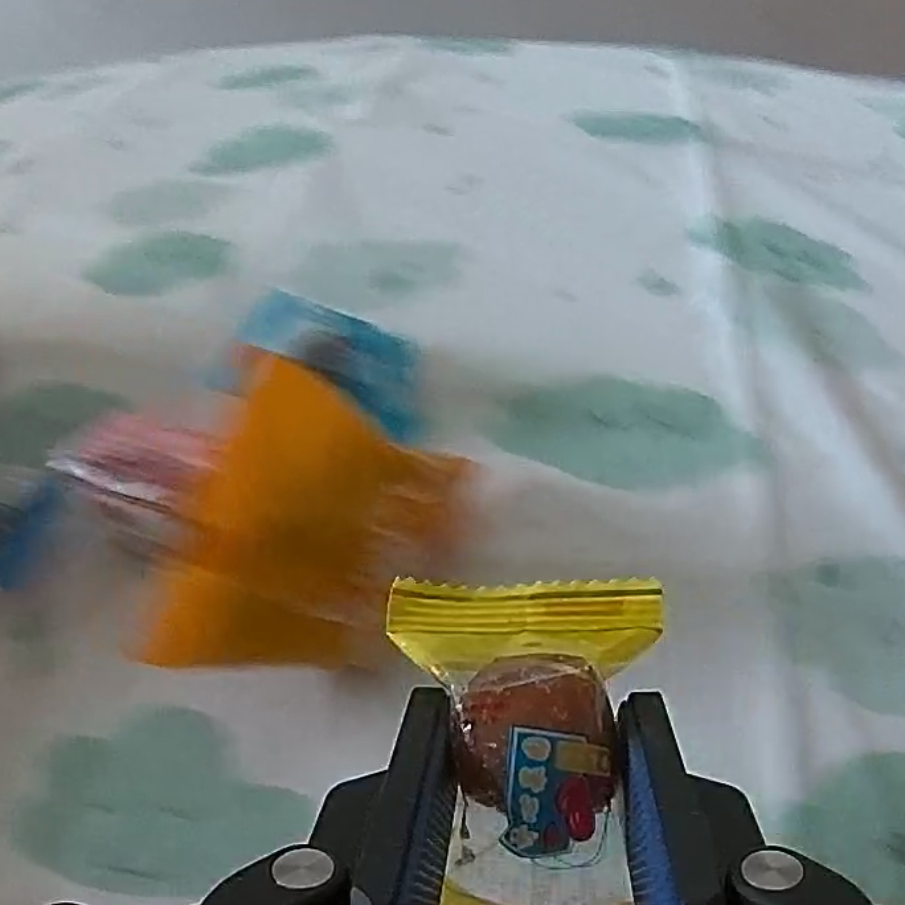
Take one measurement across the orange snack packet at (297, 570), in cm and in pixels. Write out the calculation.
Actual size ≈ 5.6 cm
Endpoints: (253, 663), (371, 420)
Size in the image = √((371 - 253)² + (663 - 420)²) = 270 px
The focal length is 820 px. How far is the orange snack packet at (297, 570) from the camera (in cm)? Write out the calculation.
Depth = focal length · actual size / size in the image = 820 · 5.6 / 270 = 17.0 cm
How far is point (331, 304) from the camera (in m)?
0.26
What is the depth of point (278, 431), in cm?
15.2
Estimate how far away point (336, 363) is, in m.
0.21
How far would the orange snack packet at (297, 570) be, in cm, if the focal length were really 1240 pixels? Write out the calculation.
Depth = focal length · actual size / size in the image = 1240 · 5.6 / 270 = 25.7 cm
